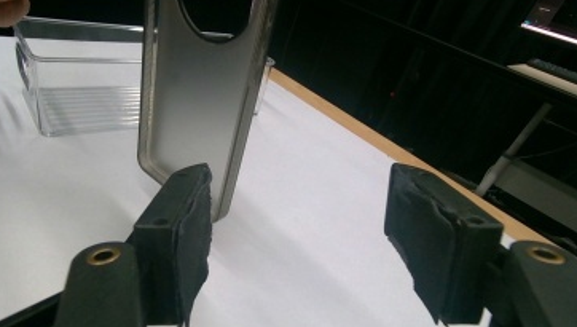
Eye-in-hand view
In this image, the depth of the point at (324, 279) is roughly 259 mm.
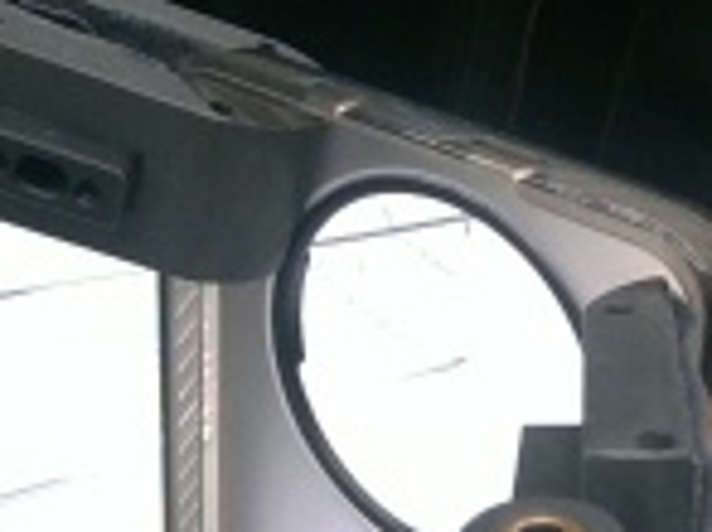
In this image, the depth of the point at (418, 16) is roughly 1483 mm.
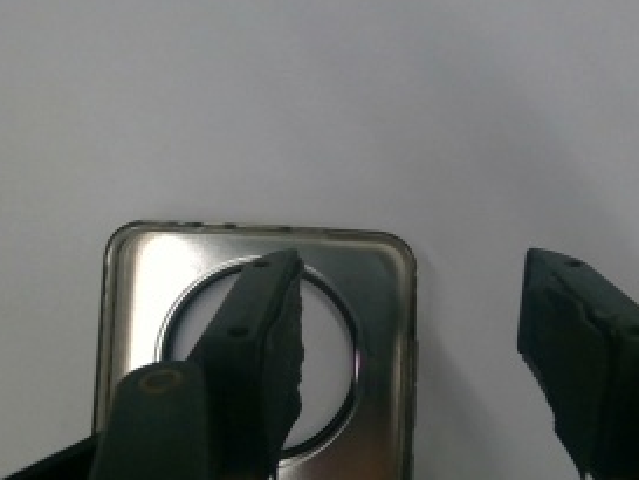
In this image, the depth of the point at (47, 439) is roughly 142 mm.
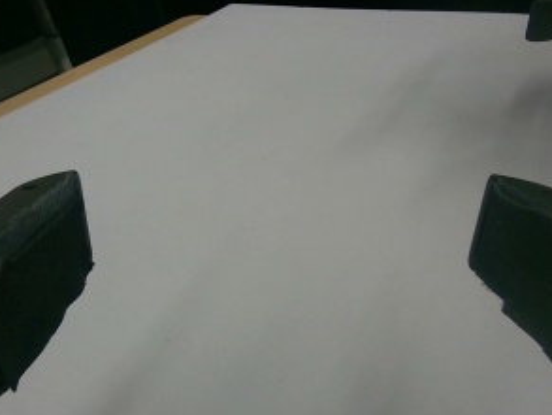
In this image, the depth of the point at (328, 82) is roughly 382 mm.
